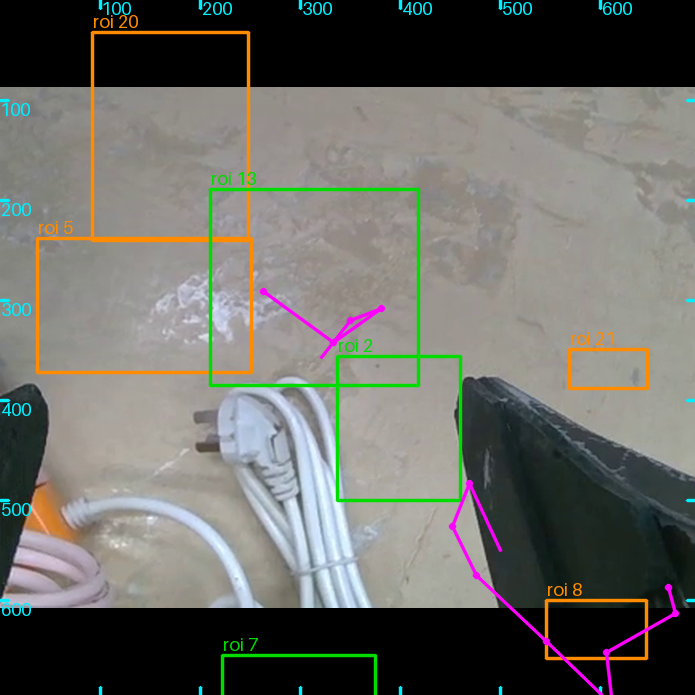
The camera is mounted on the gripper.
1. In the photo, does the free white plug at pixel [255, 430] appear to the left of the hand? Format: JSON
{"value": true}
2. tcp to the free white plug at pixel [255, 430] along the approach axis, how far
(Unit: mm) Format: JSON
{"value_mm": 85}
